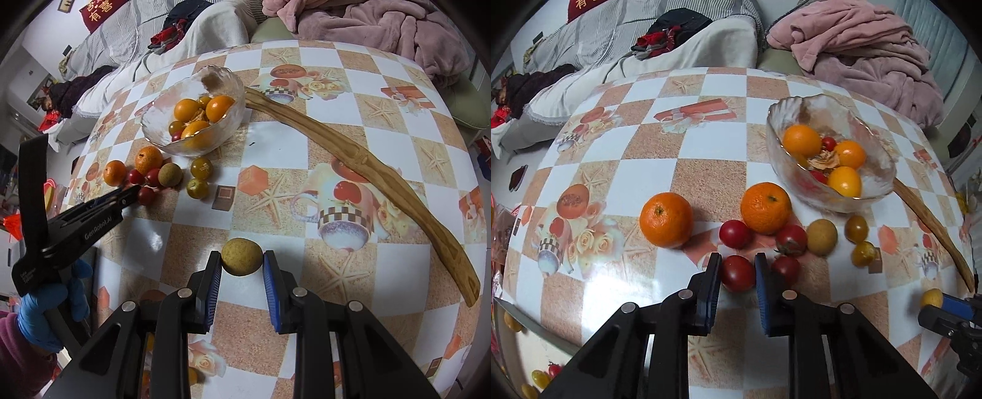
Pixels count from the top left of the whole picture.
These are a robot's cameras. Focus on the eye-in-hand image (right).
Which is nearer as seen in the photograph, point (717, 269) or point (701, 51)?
point (717, 269)

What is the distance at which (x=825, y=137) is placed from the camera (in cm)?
17.7

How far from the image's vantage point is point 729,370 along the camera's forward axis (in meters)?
0.094

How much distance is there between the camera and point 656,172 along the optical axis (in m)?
0.163

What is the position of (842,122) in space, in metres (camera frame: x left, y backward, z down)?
(-0.116, -0.172, -0.097)

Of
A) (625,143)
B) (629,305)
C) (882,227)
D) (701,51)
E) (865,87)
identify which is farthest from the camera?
(701,51)

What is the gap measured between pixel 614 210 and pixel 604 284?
0.065 metres

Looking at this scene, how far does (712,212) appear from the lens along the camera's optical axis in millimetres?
148

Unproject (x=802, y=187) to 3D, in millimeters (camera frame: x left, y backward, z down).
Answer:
(-45, -128, -16)

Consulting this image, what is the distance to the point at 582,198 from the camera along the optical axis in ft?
0.475

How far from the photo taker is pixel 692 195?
15.5cm

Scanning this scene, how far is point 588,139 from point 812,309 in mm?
296

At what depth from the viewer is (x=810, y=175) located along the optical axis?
11.2 cm

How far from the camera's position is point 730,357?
99 millimetres

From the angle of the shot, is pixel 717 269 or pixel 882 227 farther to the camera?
pixel 882 227

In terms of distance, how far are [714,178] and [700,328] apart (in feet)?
0.408

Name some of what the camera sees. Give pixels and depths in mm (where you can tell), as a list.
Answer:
- glass bowl [868,203]
- red tomato [737,273]: 108 mm

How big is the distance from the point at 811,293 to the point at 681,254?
0.100 metres
